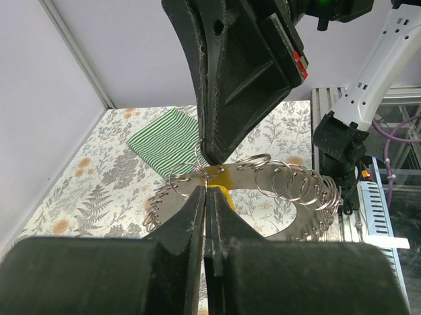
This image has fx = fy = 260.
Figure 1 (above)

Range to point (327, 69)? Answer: 29.0 inches
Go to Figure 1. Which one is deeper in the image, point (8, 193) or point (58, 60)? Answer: point (58, 60)
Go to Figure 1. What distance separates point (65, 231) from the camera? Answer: 25.0 inches
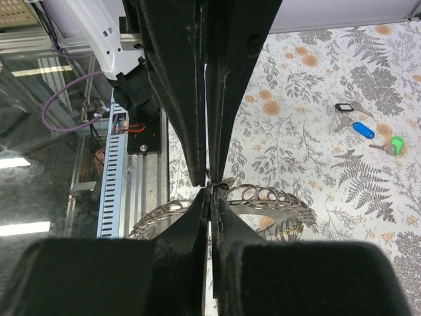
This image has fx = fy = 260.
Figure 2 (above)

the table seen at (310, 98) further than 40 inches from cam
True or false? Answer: false
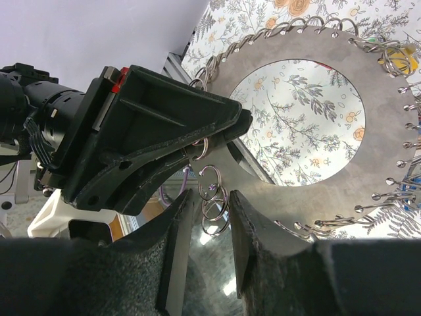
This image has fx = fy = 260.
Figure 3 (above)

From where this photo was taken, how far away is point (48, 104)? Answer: 8.0 inches
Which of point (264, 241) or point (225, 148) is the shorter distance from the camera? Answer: point (264, 241)
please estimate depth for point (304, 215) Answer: 5.6 inches
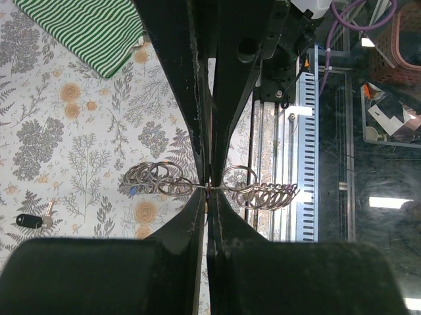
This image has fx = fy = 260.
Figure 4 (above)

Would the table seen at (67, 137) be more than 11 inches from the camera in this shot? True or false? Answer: true
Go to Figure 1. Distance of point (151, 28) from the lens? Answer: 29.8 inches
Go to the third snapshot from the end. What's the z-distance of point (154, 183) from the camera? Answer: 20.2 inches
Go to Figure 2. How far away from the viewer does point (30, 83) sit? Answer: 25.7 inches
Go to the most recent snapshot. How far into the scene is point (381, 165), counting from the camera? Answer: 19.6 inches
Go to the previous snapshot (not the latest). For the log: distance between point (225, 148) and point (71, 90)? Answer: 5.8 inches
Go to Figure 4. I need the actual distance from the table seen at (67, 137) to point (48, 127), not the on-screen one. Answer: 1.8 inches
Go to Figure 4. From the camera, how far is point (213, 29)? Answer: 3.7 inches
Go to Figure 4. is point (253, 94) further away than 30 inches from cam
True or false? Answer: false
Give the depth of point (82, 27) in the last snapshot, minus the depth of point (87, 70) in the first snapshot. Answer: -14.4 inches
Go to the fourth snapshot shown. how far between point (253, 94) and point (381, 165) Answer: 11.4 inches
